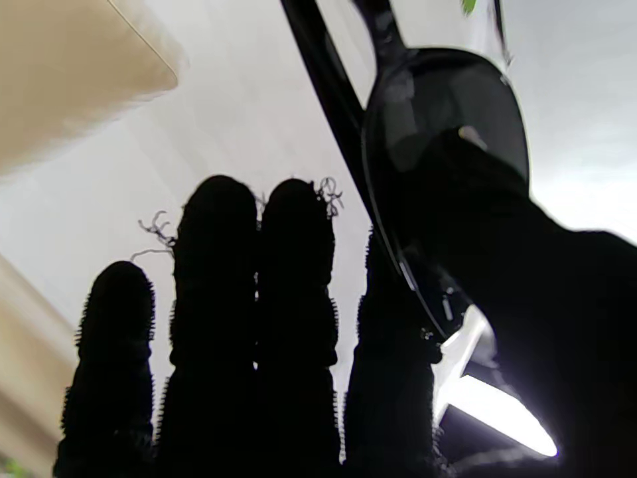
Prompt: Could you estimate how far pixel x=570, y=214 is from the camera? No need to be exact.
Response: 1170 mm.

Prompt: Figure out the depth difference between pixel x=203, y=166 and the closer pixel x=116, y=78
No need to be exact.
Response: 93 mm.

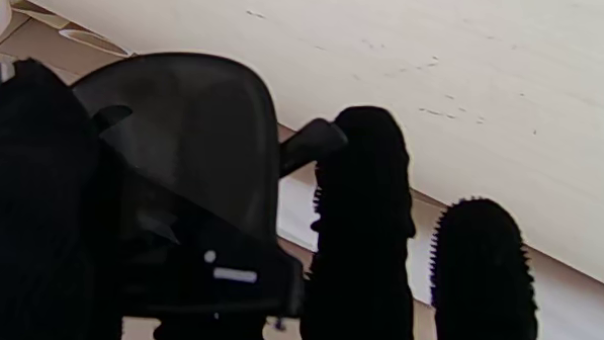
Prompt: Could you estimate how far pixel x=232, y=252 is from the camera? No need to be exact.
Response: 100 mm.

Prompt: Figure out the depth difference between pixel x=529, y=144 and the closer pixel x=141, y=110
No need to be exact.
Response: 202 mm.

